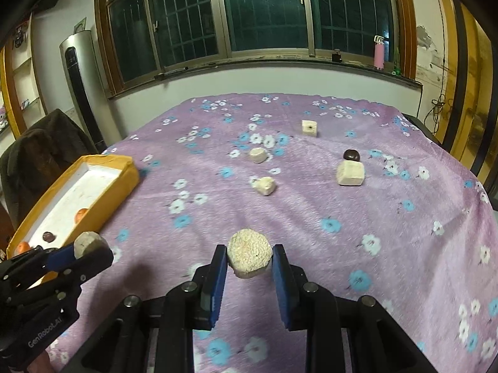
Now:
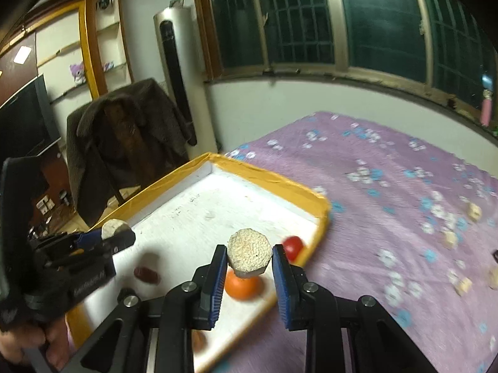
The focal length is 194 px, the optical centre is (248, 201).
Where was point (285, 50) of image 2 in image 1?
[176, 51]
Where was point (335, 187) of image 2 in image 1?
[161, 151]
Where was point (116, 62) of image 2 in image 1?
[31, 98]
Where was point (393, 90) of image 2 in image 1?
[273, 61]
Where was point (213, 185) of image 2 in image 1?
[87, 177]
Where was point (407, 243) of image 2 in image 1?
[205, 169]
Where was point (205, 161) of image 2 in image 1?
[81, 163]
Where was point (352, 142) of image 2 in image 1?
[195, 115]
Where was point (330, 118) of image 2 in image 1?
[189, 103]
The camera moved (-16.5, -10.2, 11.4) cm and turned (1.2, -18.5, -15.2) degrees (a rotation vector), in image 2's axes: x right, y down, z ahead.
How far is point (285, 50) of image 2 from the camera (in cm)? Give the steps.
Match in image 1: (176, 51)
Lens distortion: too large to triangulate
Depth ≈ 125.4 cm
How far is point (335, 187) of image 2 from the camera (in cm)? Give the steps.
Match in image 1: (161, 151)
Lens distortion: too large to triangulate
Depth ≈ 29.3 cm
